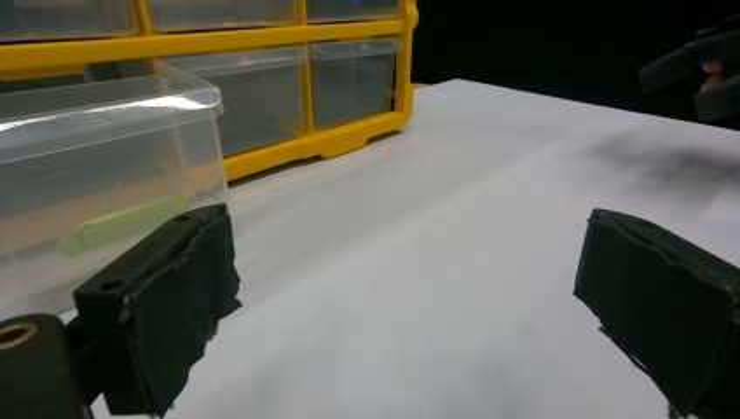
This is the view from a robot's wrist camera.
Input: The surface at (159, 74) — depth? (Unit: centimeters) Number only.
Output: 24.7
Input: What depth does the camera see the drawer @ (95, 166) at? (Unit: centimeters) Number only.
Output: 17.5
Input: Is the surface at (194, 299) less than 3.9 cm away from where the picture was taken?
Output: nope
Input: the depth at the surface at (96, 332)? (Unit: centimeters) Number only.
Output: 6.1
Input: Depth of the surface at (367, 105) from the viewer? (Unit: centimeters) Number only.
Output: 40.2
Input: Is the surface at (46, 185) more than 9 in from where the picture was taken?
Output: nope
